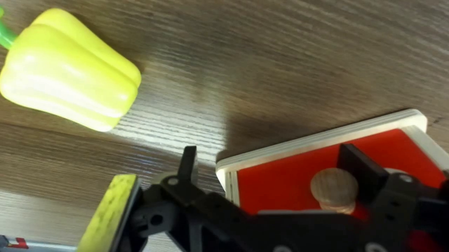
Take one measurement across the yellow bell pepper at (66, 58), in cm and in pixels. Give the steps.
Real span ~ 5.0 cm
Edges: (48, 113), (79, 20)
Span in the image = sqrt((79 - 48)**2 + (113 - 20)**2) = 98 px
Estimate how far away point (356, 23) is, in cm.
14.5
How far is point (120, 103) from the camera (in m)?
0.135
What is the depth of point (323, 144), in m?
0.183
